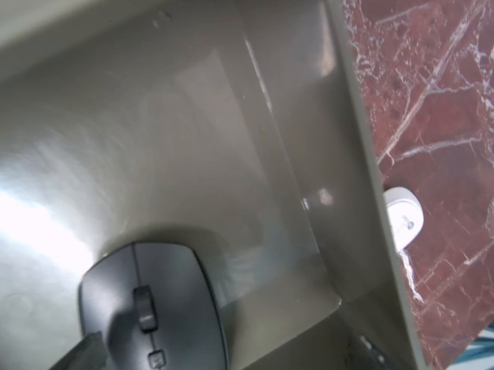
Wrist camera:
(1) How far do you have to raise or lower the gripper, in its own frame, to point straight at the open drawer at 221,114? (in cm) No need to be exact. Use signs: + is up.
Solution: 7
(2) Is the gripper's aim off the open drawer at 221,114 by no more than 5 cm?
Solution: No
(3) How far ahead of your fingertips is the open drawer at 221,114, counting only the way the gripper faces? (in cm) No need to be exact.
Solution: 6
